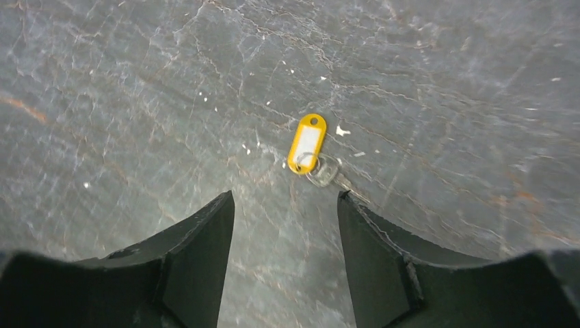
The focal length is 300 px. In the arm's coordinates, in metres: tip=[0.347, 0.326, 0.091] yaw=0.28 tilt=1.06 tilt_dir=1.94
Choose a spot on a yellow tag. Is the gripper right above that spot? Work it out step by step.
Yellow tag: pixel (310, 131)
Going straight down, the gripper lands at: (302, 203)
Gap right in the picture ≈ 0.008 m
Gap up in the picture ≈ 0.056 m
Picture right, in the arm's axes = (cos(yaw), sin(yaw)) = (cos(0.28), sin(0.28)) = (0.961, 0.276)
Picture up, in the arm's axes = (-sin(yaw), cos(yaw)) = (-0.276, 0.961)
Move = gap right × picture right + gap up × picture up = 0.008 × (0.961, 0.276) + 0.056 × (-0.276, 0.961) = (-0.008, 0.056) m
Target = tip + move = (0.347, 0.326) + (-0.008, 0.056) = (0.339, 0.382) m
Distance to move = √((-0.008)² + 0.056²) = 0.057 m
Lined up (within 0.02 m)? 0.057 ≥ 0.02, so no
